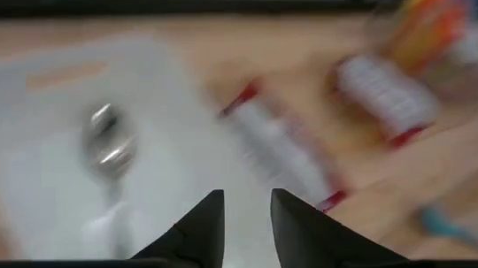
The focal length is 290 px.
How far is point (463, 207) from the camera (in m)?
0.384
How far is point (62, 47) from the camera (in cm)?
27.2
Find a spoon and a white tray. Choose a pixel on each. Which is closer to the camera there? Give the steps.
Spoon: at (111, 137), depth ≈ 25.1 cm
White tray: at (18, 124), depth ≈ 22.8 cm
Depths: 22.8 < 25.1
Closer to the camera: white tray
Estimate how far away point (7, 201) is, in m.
0.204
